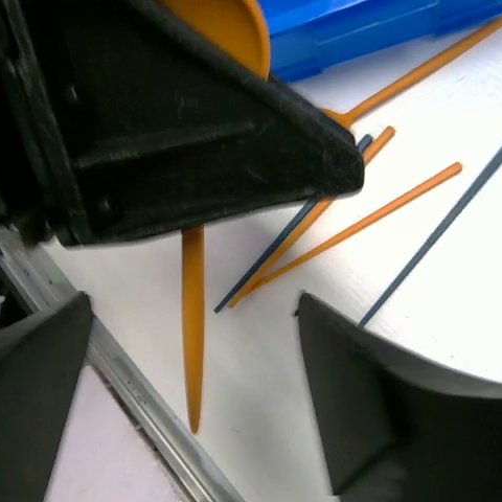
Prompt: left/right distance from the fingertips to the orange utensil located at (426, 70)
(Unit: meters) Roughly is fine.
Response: 0.16 m to the right

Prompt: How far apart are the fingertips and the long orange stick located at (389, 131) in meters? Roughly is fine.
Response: 0.23 m

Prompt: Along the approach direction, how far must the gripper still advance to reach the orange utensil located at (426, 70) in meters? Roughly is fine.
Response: 0.21 m

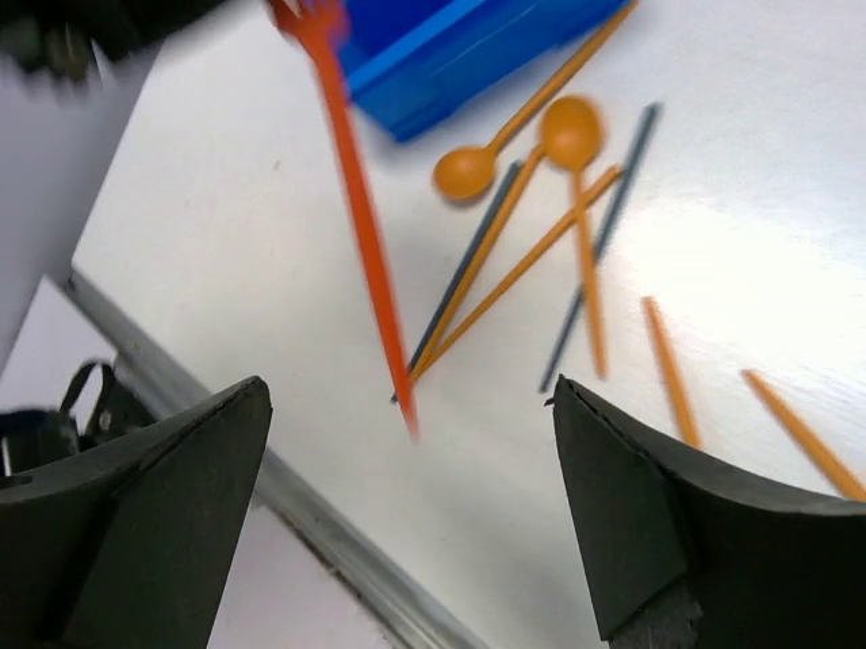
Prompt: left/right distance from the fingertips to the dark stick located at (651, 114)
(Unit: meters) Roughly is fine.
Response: 0.14 m to the right

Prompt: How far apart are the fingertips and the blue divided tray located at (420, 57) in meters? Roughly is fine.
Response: 0.25 m

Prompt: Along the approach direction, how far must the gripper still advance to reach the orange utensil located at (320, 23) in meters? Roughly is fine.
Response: 0.11 m

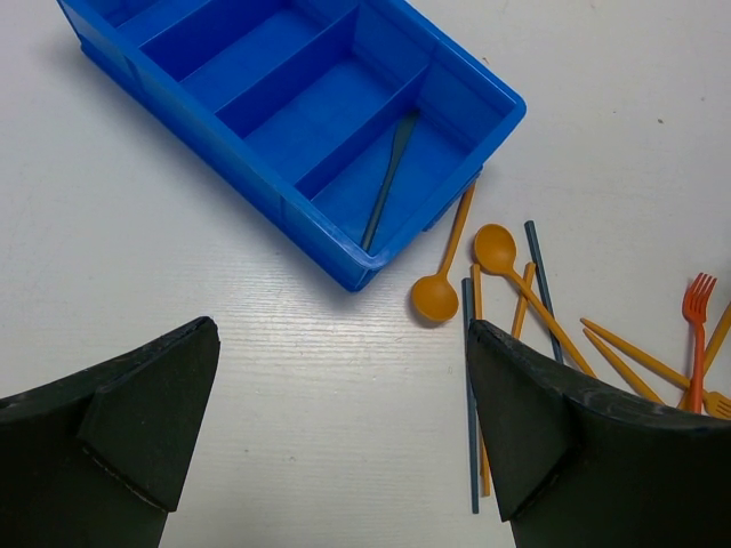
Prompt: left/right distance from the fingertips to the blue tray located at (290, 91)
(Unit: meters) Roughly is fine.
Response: 0.06 m to the left

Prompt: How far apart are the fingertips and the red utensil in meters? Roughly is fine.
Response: 0.43 m

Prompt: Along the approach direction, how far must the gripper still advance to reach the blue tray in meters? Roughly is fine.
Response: 0.30 m

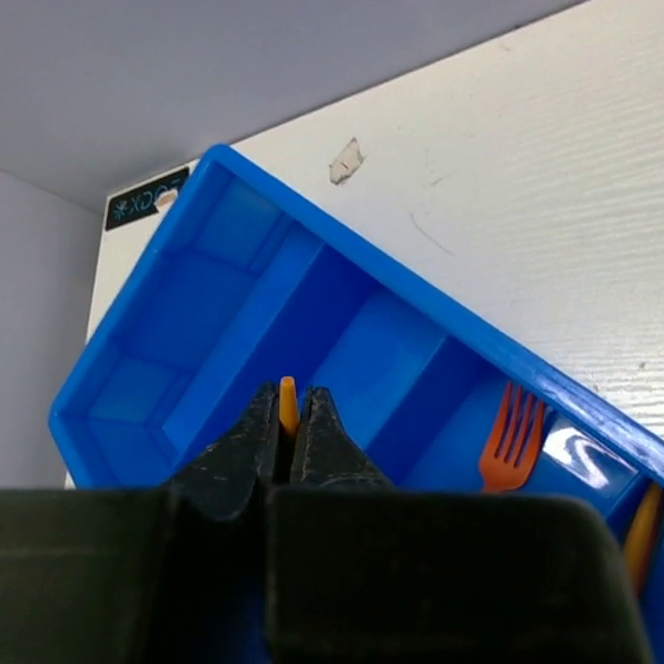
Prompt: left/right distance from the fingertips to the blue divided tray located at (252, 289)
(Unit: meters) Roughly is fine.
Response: 0.04 m to the left

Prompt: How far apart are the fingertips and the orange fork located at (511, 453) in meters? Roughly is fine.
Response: 0.14 m

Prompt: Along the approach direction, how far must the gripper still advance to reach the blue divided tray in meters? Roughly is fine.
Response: 0.17 m

